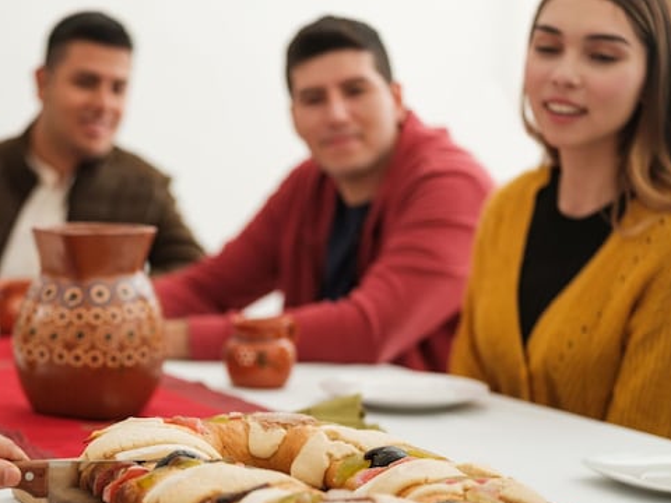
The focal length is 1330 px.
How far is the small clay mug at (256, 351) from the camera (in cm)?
199.0
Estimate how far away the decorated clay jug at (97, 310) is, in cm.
166.9
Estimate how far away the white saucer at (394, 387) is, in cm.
189.9
